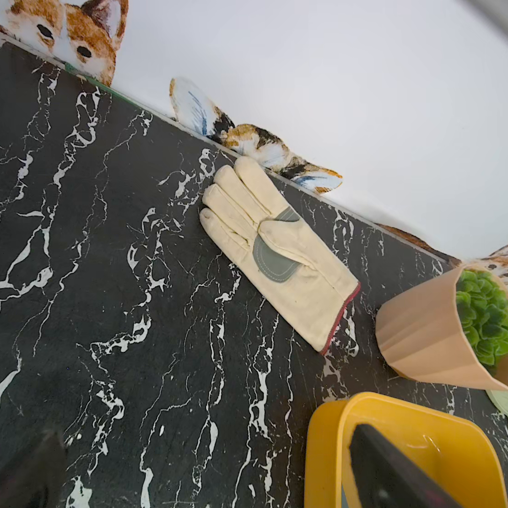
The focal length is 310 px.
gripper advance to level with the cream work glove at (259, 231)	31 cm.
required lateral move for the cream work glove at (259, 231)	Right.
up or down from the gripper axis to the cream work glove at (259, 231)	Down.
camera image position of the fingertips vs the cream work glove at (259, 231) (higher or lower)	Lower.
